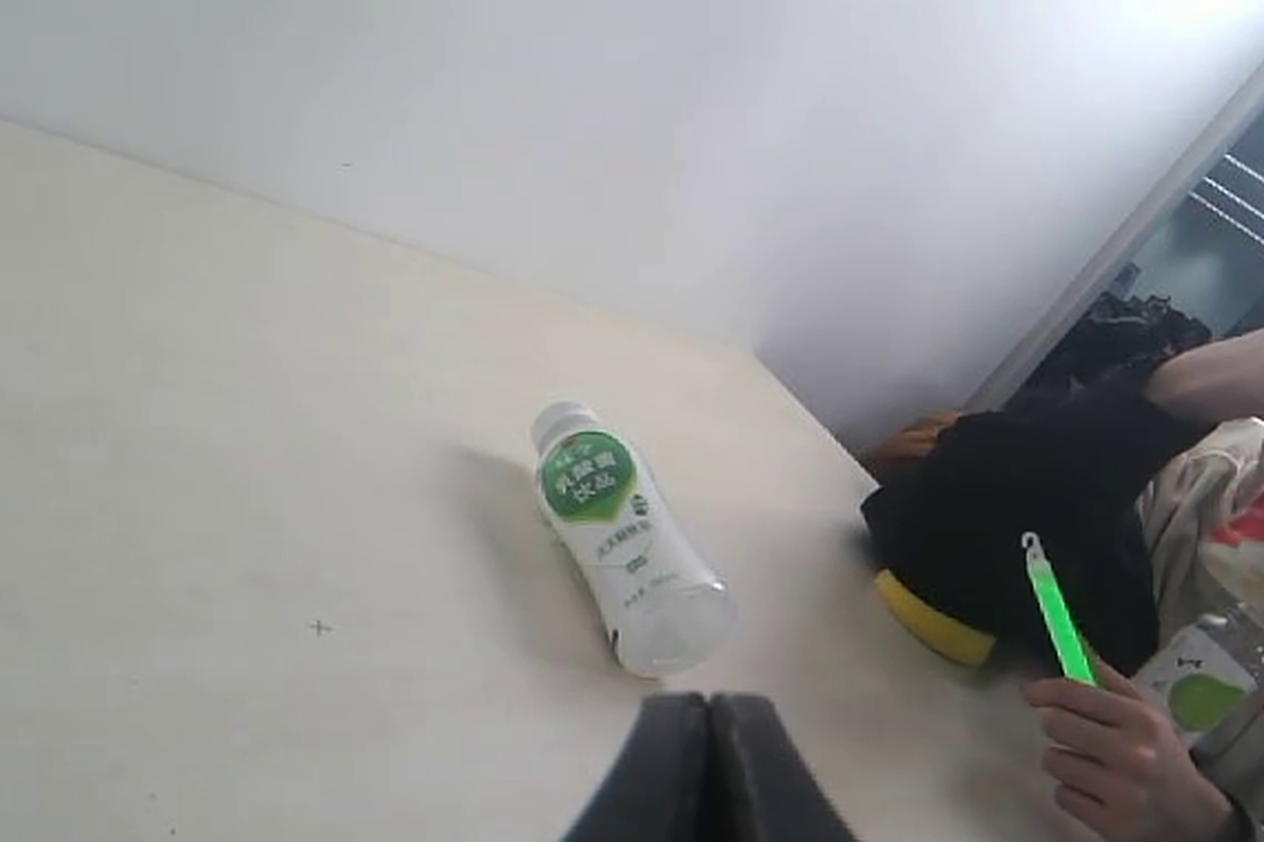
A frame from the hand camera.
Operator: Grasp planning: width of the white bottle at pixel 668,610?
Robot: about 0.053 m
